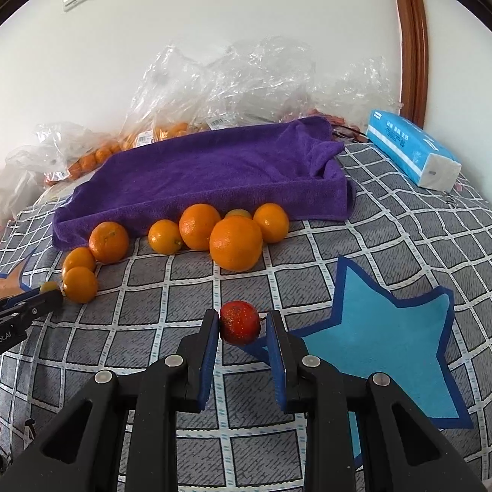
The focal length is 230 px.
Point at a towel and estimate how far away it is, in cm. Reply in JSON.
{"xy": [212, 170], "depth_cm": 30.0}
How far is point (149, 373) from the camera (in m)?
0.065
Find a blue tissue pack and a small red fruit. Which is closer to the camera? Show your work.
Blue tissue pack: pixel (412, 151), depth: about 22.5 cm
Small red fruit: pixel (240, 321), depth: about 11.1 cm
Compare the depths: 11.1 < 22.5
Closer: small red fruit
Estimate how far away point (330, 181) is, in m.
0.199
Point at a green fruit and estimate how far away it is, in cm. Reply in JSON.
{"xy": [49, 287], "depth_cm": 15.5}
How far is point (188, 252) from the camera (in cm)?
21.0
